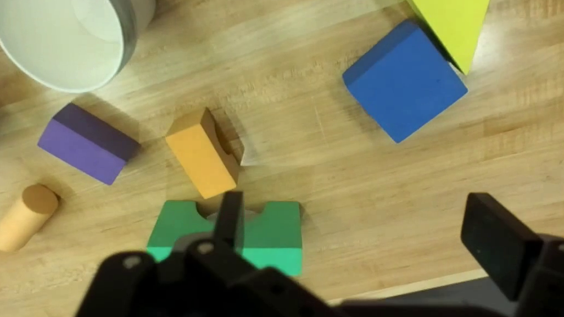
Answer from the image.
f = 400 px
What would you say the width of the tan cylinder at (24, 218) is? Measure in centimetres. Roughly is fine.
Somewhere near 4 centimetres.

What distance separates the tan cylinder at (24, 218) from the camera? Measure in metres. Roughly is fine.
Approximately 0.43 metres.

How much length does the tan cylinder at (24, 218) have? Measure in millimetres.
Best guess, 86 millimetres.

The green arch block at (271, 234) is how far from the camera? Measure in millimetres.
Depth: 408 millimetres.

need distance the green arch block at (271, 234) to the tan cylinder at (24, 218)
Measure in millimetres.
Just about 262 millimetres.

